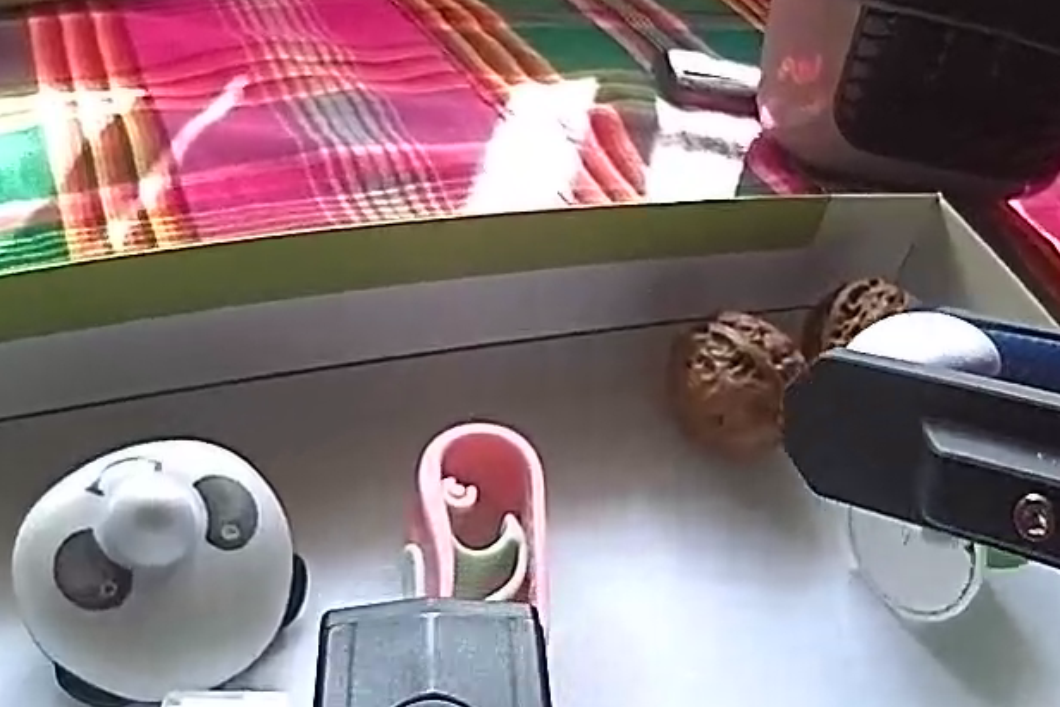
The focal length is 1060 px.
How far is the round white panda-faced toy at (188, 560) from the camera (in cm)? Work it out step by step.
Real size ≈ 4.5 cm
Endpoints: (23, 619), (287, 525)
Size in pixels = √((287 - 23)² + (619 - 525)²) = 280 px
Distance = focal length · real size / size in pixels = 1060 · 4.5 / 280 = 17.0 cm
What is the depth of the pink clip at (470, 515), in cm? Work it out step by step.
Real size ≈ 2.2 cm
Endpoints: (416, 514), (545, 518)
Size in pixels = √((545 - 416)² + (518 - 514)²) = 129 px
Distance = focal length · real size / size in pixels = 1060 · 2.2 / 129 = 18.1 cm
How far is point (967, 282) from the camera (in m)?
0.229
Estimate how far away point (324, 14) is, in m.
0.326
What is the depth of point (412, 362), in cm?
21.6
